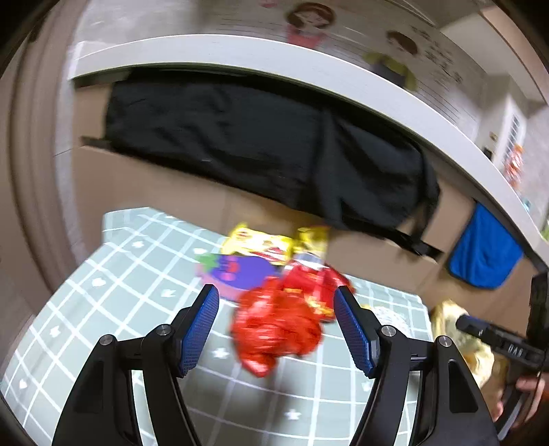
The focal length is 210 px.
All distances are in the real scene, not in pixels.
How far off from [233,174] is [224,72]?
166mm

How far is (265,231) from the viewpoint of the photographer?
1.213 ft

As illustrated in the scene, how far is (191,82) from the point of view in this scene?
0.824 feet

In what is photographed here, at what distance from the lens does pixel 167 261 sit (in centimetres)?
28.2

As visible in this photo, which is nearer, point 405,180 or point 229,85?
point 229,85

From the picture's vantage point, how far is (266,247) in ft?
1.098

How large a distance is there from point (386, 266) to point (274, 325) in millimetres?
280

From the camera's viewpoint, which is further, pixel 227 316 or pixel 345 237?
pixel 345 237

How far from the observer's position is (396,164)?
26.4 cm

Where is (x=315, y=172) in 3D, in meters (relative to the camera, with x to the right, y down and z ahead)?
(0.054, -0.079, 0.271)

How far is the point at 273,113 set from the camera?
0.259m

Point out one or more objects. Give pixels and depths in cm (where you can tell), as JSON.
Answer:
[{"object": "yellow wrapper", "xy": [260, 242], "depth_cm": 34.1}, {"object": "blue towel", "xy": [480, 254]}, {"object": "black garment", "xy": [257, 143], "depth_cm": 28.0}, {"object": "crumpled red wrapper", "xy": [277, 329], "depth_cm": 19.0}, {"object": "purple wrapper", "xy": [237, 270], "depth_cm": 27.3}, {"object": "green checked mat", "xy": [119, 308], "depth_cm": 19.0}]

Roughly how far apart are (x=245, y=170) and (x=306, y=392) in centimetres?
30.7

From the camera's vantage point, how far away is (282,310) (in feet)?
0.664

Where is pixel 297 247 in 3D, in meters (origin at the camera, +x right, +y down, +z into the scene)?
(0.034, 0.024, 0.324)

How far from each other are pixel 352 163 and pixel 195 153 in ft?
0.784

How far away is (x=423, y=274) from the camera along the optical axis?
0.364m

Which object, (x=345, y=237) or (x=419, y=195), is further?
(x=345, y=237)
